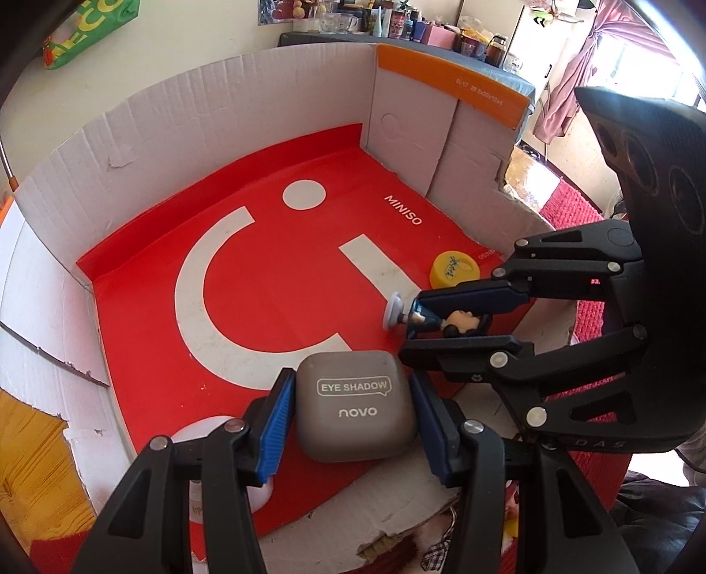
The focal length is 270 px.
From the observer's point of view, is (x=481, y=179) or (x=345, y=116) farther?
(x=345, y=116)

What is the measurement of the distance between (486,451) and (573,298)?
0.312ft

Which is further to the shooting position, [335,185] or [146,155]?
[335,185]

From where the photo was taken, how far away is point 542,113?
1.508 m

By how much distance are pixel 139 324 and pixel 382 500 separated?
0.537 feet

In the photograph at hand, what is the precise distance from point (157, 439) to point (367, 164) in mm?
234

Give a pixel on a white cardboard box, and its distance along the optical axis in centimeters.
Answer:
(220, 111), 12.5 centimeters

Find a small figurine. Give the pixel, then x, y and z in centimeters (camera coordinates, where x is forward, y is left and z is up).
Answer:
(440, 323), at (12.7, -4.2, -0.8)

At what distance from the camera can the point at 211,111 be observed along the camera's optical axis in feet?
0.398

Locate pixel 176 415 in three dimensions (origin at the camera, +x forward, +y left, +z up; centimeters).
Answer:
(11.0, 9.2, -5.7)

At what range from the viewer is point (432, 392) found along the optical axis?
0.317 ft

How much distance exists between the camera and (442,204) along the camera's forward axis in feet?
0.633

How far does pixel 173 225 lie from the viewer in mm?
159

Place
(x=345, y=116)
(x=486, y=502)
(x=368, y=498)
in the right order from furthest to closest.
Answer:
(x=345, y=116), (x=368, y=498), (x=486, y=502)

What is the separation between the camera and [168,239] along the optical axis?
15.7 centimetres

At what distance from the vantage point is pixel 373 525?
0.247 ft

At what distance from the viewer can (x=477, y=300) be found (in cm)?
12.2

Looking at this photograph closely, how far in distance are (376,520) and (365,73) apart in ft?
0.898

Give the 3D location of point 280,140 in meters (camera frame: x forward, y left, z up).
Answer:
(0.172, 0.056, 0.126)
